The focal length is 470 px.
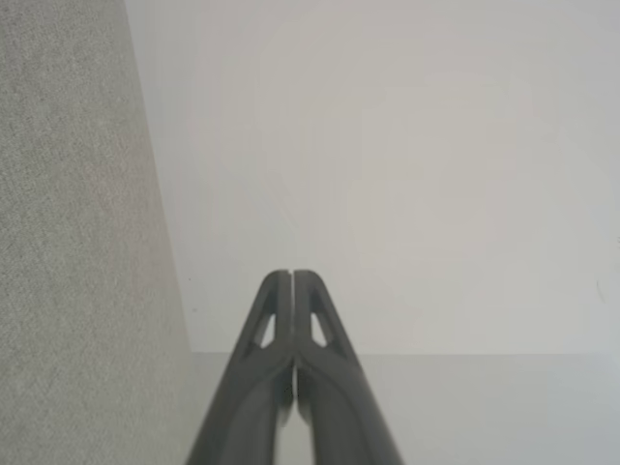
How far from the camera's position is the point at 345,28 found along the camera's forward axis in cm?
58.2

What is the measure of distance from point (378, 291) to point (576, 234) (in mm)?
295

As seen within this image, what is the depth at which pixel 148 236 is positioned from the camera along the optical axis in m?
0.403

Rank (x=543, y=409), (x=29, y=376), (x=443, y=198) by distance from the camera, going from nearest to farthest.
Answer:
1. (x=29, y=376)
2. (x=443, y=198)
3. (x=543, y=409)

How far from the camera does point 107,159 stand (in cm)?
31.7

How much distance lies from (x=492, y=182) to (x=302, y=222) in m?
0.275

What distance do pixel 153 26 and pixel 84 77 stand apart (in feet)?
1.113

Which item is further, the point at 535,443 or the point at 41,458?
the point at 535,443

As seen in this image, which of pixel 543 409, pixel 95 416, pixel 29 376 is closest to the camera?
pixel 29 376

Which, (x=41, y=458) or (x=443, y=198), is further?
(x=443, y=198)

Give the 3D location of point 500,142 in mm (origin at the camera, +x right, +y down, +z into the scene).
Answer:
(254, -120, 632)

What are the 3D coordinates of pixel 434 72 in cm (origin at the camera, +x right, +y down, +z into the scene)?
(15.9, -20.2, 60.2)

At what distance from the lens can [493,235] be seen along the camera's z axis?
688 millimetres

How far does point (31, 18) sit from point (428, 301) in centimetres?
66.0

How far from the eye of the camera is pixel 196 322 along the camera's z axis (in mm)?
805

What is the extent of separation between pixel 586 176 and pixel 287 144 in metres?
0.399

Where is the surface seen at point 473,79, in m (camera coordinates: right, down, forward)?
(0.208, -0.194, 0.602)

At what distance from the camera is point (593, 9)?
0.530 meters

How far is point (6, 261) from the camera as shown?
206 millimetres

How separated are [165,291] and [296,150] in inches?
11.65

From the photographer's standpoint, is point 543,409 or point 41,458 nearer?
point 41,458

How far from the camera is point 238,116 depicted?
2.090ft

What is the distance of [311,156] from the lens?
66.1 centimetres
